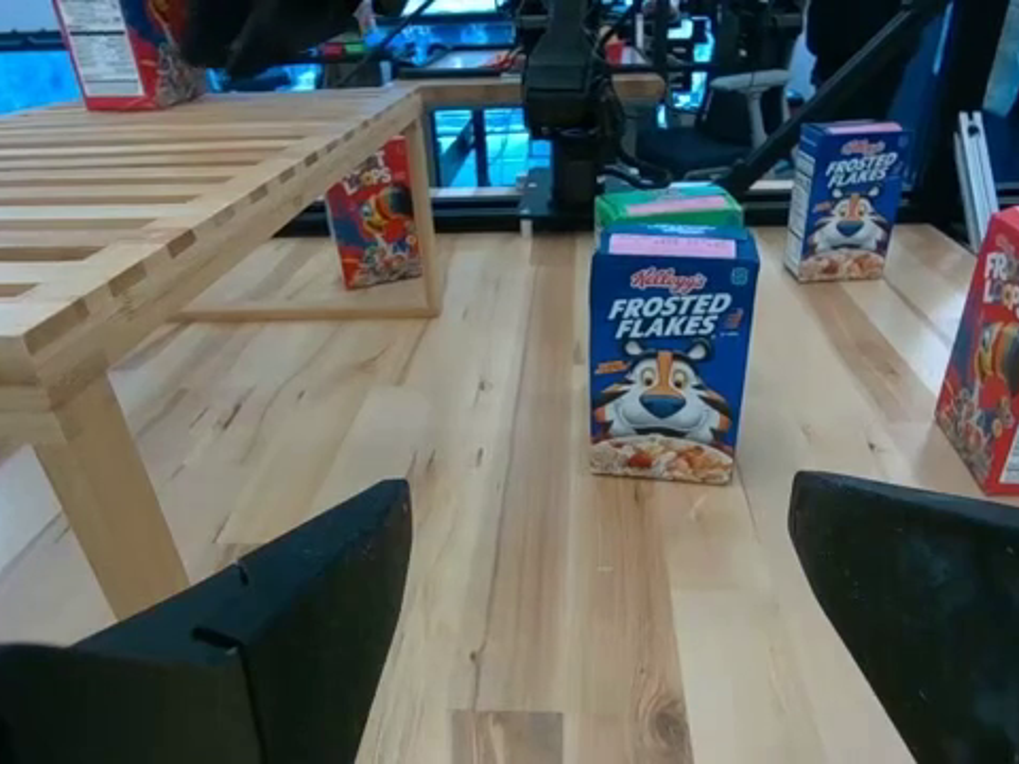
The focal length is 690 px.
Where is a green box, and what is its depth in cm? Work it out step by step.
Location: (701, 204)
Edges: (595, 209), (739, 205)
Size in the image = sqrt((739 - 595)^2 + (209 - 205)^2) = 144 px
Real size: about 7.8 cm
Depth = focal length * real size / size in the image = 690 * 7.8 / 144 = 37.4 cm
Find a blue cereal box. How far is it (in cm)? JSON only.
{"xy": [671, 272], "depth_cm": 31.4}
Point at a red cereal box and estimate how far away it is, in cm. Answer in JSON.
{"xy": [370, 209], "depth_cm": 59.8}
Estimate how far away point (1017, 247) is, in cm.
32.4
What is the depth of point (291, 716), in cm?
6.8
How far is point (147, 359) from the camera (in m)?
0.521
